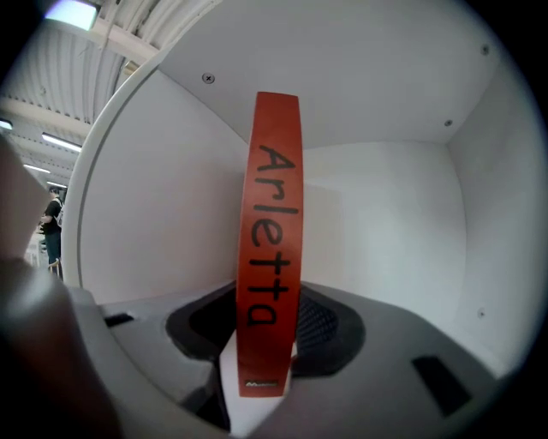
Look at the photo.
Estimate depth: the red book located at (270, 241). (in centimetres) 8.1
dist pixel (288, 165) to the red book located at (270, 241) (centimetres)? 5.4
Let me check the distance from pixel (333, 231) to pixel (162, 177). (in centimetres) 22.0
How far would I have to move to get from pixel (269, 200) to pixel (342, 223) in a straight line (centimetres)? 14.4
